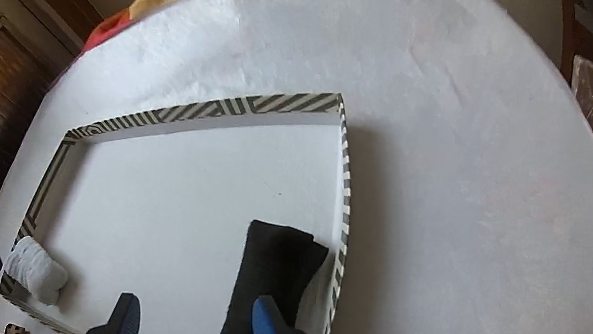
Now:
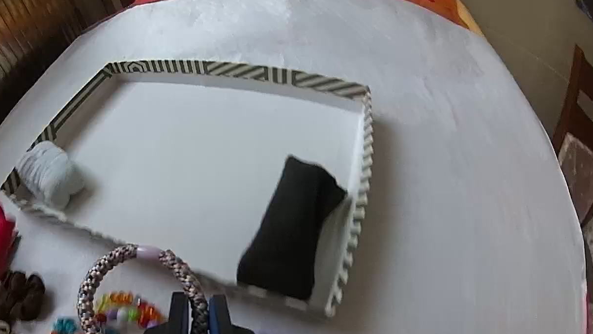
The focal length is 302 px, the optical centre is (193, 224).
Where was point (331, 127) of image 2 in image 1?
[307, 154]
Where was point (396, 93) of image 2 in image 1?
[380, 80]
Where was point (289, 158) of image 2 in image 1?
[252, 224]
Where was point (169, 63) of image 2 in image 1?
[121, 120]
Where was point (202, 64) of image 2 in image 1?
[153, 114]
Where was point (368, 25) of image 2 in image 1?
[330, 2]
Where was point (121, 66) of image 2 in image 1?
[80, 131]
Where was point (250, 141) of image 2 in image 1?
[217, 198]
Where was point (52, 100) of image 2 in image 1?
[32, 176]
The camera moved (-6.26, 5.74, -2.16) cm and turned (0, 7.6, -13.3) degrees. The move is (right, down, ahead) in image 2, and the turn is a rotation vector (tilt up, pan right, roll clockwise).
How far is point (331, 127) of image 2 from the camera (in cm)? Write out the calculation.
Same point in image 1: (307, 154)
Lens distortion: too large to triangulate
Depth by eye ≈ 26.3 cm
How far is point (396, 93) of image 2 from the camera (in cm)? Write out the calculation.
Same point in image 1: (380, 80)
Lens distortion: too large to triangulate
Depth by eye ≈ 27.2 cm
